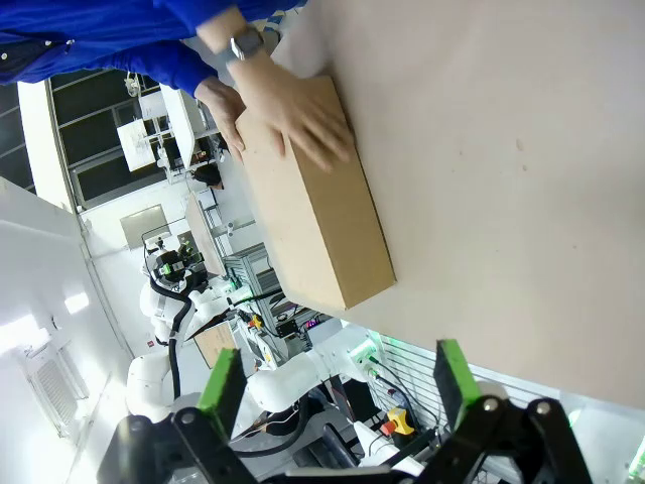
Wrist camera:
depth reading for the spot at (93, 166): 519.5 centimetres.
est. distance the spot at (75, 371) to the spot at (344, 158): 371.2 centimetres.
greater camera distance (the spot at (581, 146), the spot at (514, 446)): The spot at (581, 146).
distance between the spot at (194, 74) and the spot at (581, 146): 70.4 centimetres.
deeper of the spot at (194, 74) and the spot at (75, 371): The spot at (75, 371).
